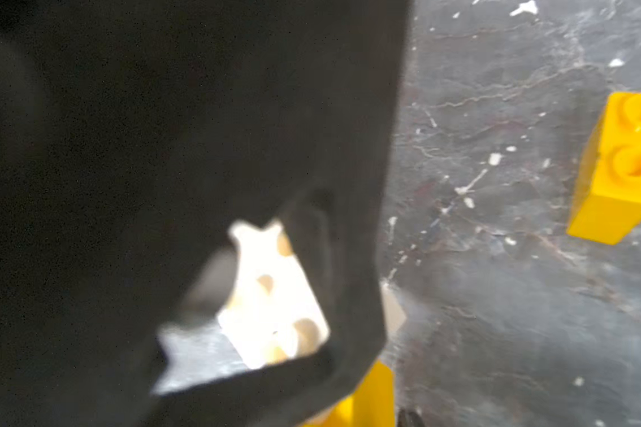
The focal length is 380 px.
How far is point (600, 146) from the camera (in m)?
0.11
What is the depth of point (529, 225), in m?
0.14
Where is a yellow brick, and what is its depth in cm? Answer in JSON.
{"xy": [623, 166], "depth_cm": 10.4}
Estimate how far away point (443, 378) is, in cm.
13.8
